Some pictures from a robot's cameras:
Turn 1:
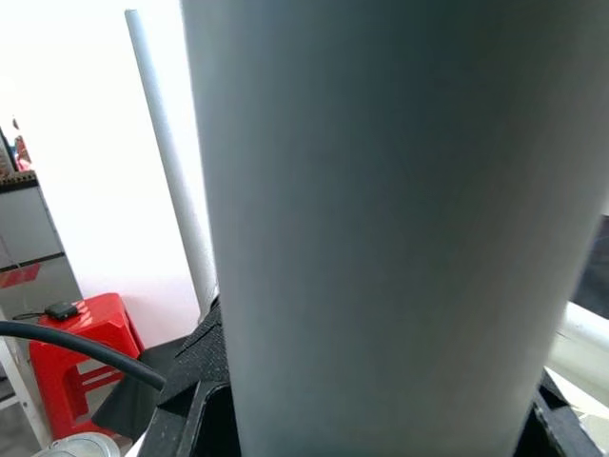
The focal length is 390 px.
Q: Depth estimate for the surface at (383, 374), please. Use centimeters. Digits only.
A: 5.0
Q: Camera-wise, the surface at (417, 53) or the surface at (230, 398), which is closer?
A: surface at (417, 53)
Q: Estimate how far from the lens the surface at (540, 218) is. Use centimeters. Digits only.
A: 4.2
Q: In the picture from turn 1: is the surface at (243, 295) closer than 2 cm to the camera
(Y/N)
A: N
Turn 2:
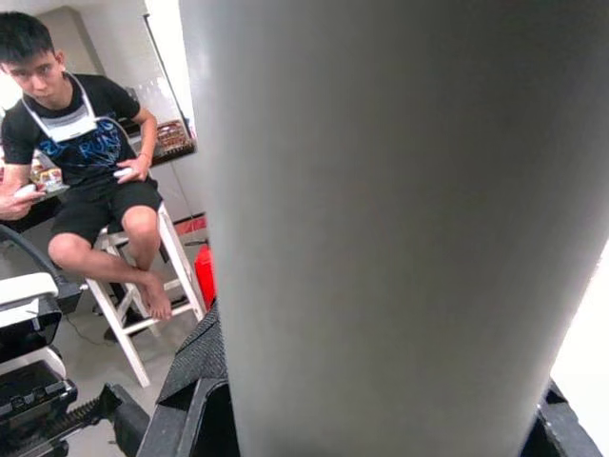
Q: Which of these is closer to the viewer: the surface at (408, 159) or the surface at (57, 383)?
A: surface at (408, 159)
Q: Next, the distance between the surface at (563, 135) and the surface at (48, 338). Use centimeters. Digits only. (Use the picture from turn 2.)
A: 23.6
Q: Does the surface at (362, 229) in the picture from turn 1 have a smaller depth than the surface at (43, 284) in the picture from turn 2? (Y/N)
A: Y
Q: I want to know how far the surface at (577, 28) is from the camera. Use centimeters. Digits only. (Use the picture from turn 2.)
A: 3.6
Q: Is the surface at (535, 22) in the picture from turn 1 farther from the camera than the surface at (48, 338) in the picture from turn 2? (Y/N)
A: N
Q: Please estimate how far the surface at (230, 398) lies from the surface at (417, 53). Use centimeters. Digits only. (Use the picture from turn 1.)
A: 5.8
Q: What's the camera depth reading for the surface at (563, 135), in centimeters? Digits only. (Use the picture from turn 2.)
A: 3.9
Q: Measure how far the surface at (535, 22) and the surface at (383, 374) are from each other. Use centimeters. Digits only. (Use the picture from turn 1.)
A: 4.2
